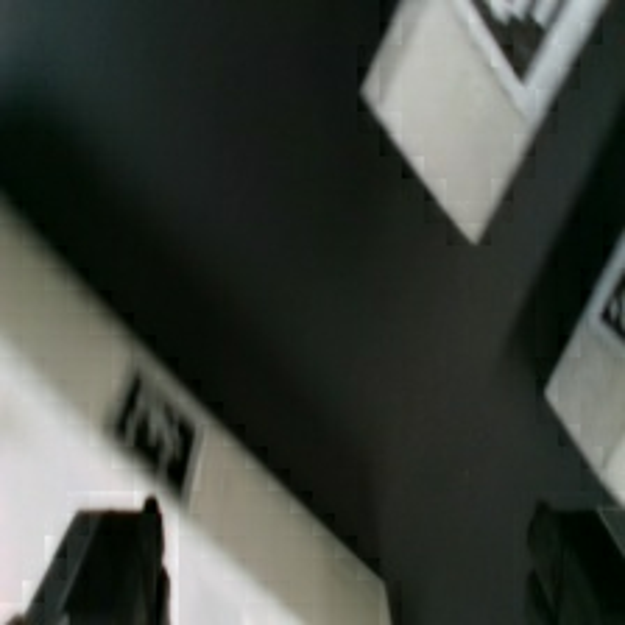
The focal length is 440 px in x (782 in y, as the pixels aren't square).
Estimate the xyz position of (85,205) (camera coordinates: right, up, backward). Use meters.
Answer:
(-0.068, 0.017, -0.129)

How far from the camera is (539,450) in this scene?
6.02 inches

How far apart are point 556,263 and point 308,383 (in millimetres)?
82

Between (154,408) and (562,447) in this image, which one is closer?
(154,408)

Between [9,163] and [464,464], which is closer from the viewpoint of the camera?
[9,163]

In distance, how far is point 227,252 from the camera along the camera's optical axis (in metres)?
0.134

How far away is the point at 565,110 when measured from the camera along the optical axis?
0.131 meters

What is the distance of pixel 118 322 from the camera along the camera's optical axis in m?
0.137

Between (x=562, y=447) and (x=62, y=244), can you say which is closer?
(x=62, y=244)

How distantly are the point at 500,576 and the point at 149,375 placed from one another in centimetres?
12.9

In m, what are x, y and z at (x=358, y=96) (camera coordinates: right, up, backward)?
(0.012, 0.034, -0.128)

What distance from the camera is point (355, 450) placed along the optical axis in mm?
149

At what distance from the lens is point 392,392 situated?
0.478ft

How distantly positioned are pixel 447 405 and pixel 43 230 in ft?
0.425

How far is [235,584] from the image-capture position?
0.119 metres

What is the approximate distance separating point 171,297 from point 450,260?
0.087 meters

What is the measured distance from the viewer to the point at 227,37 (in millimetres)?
123

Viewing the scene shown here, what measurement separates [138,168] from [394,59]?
7.5 cm

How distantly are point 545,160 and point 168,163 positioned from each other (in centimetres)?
11.2

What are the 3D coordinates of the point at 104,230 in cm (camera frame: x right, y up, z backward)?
(-6.3, 1.3, -13.1)

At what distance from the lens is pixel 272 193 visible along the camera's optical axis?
131 mm
